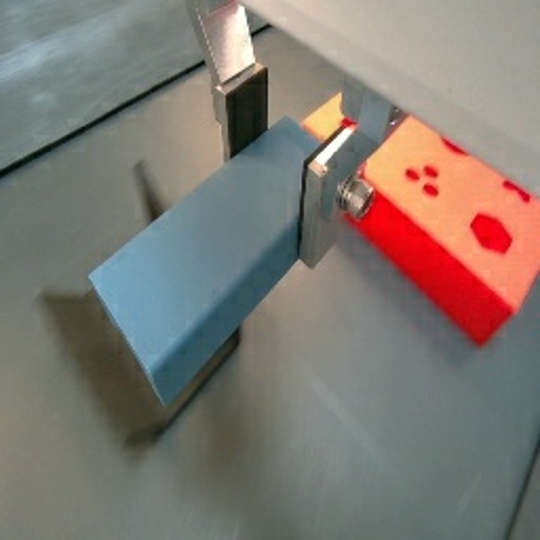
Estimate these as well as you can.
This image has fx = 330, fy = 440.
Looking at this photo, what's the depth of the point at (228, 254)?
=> approx. 123 millimeters
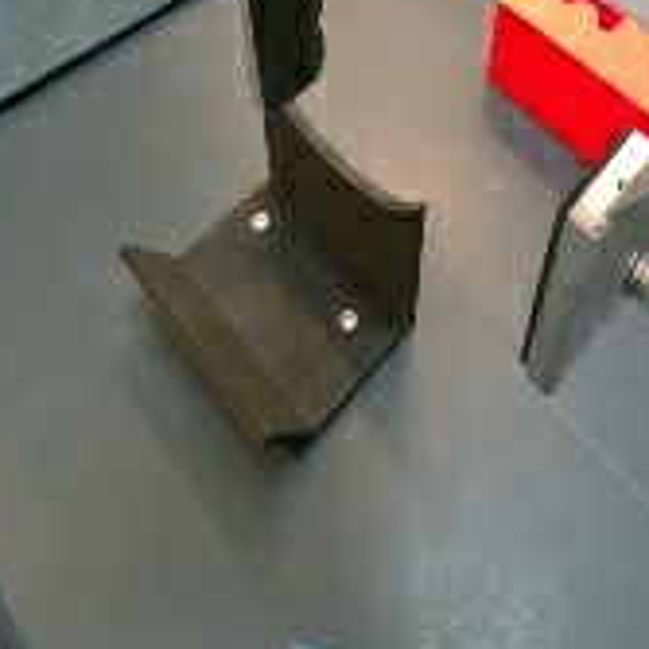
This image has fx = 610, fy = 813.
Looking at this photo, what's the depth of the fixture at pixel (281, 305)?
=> approx. 342 millimeters
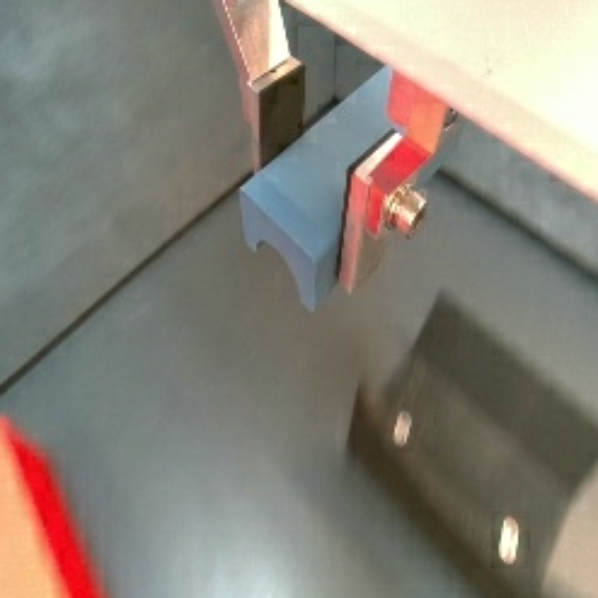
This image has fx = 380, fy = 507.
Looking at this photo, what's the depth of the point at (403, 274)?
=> approx. 326 millimeters
